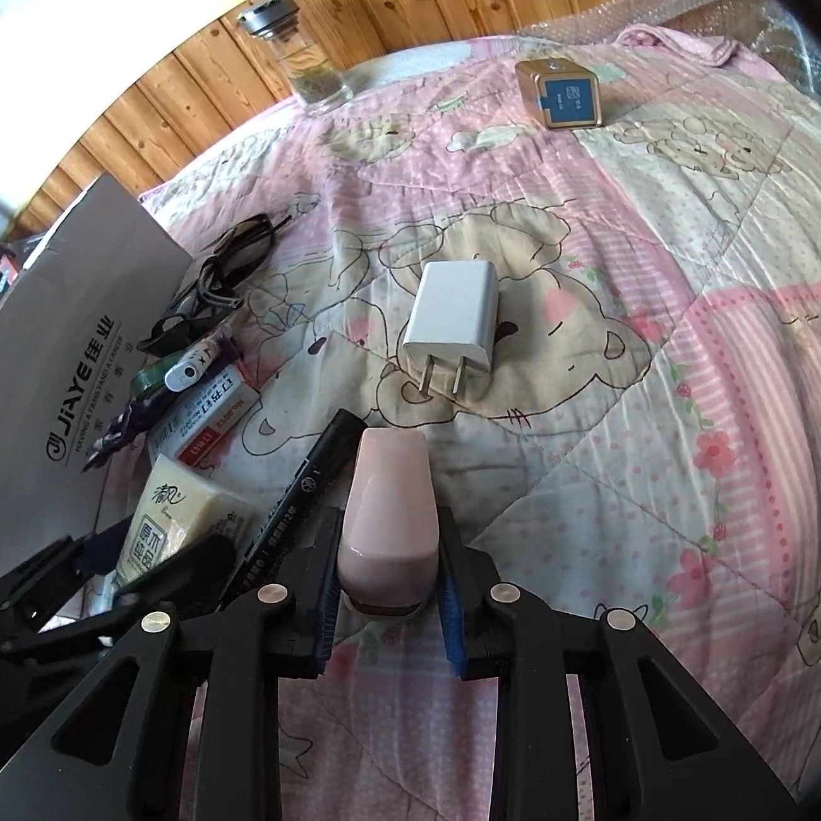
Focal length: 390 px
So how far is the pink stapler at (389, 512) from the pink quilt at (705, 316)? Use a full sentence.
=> Between the pink stapler at (389, 512) and the pink quilt at (705, 316), the distance is 14.3 cm.
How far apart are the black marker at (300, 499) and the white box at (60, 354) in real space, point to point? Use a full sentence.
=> The estimated distance from the white box at (60, 354) to the black marker at (300, 499) is 19.5 cm.
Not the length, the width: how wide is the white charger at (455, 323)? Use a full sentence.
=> The white charger at (455, 323) is approximately 3.2 cm in width.
